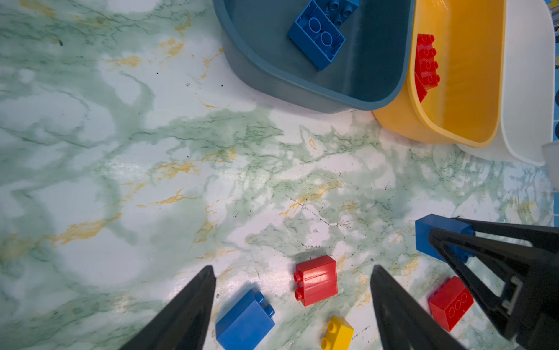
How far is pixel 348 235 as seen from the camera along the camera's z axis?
0.748 feet

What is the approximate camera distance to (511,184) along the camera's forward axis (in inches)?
14.19

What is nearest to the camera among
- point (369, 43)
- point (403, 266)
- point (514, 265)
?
point (514, 265)

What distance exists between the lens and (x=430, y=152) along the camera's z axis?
274 millimetres

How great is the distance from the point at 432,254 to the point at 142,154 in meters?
0.283

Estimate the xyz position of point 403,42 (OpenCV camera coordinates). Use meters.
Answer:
(0.111, -0.111, 0.164)

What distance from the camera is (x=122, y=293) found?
15.9 cm

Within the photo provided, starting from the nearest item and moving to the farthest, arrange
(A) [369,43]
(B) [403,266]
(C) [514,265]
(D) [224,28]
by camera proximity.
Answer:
(D) [224,28]
(C) [514,265]
(A) [369,43]
(B) [403,266]

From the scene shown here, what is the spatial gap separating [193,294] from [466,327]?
44.2 cm

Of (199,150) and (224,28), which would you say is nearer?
(224,28)

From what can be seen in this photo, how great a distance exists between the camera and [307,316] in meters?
0.213

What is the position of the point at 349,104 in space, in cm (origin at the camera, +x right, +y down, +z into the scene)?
(5.3, -5.0, 14.3)

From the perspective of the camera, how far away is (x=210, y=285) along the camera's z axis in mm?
98

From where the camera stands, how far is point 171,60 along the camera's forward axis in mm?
161

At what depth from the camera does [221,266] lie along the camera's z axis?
0.182 m

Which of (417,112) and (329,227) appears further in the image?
(329,227)

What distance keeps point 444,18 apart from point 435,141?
0.647 ft

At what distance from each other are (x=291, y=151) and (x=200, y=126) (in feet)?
0.283

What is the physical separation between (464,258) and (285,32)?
0.880 ft

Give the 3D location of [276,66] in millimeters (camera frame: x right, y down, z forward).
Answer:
(-2, -99, 187)

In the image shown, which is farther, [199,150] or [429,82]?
[429,82]

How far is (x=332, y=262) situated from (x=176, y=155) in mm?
173

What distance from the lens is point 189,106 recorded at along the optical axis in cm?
16.8
